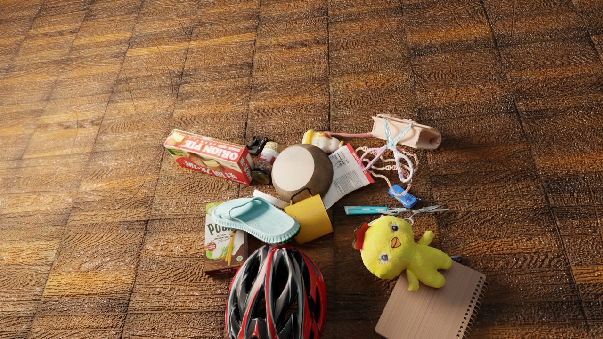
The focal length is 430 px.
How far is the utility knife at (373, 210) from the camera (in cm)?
106.0
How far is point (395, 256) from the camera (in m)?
0.854
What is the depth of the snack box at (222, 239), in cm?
108.5
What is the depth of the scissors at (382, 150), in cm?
104.2
